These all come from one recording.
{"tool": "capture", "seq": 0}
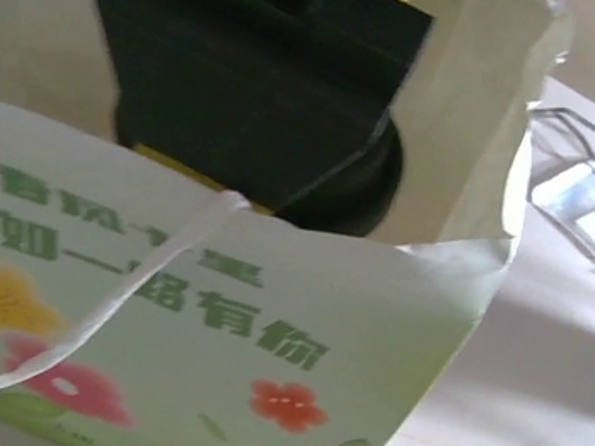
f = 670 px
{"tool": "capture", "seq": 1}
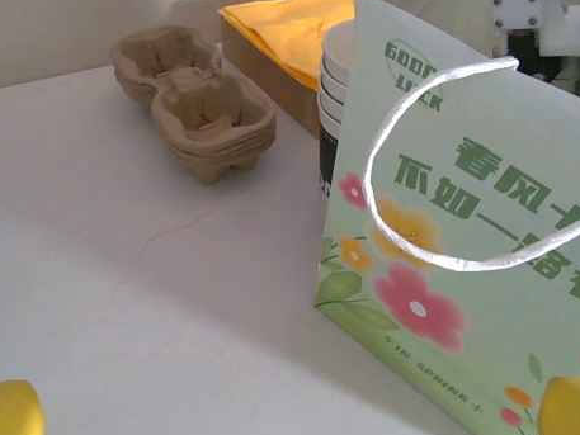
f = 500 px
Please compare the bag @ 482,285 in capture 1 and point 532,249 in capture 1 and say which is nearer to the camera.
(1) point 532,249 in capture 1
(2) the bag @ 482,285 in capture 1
1
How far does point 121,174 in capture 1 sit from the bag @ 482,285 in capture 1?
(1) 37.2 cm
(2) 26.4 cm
1
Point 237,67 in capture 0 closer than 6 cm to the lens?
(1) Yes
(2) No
2
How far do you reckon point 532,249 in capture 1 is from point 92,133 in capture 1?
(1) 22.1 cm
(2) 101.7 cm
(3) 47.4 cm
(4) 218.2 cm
3
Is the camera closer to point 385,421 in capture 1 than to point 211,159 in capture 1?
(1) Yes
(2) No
1
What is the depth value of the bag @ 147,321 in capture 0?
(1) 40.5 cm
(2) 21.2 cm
2
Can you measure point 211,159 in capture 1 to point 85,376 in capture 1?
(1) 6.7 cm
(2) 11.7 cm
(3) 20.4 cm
3
